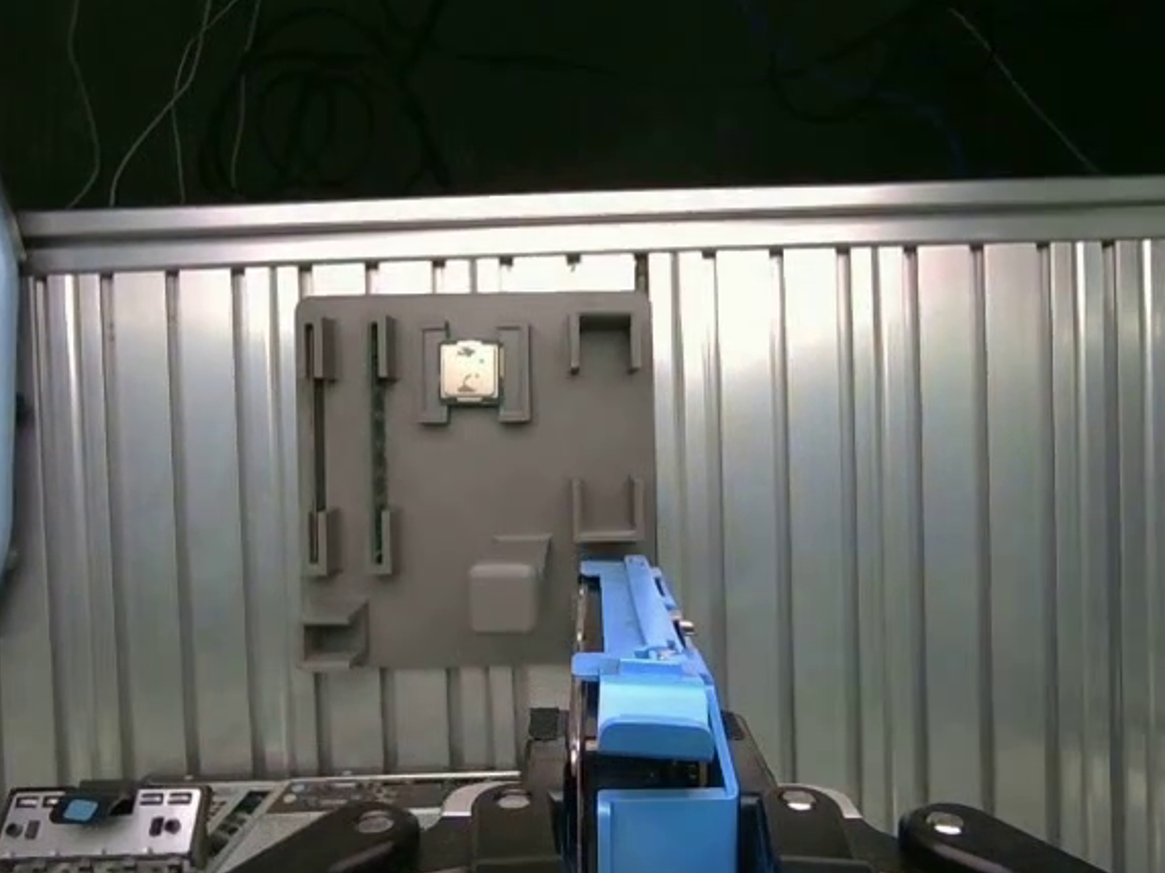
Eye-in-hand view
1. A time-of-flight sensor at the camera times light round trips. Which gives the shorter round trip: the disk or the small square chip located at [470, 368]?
the disk
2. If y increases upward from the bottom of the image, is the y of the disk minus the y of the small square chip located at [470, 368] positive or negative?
negative
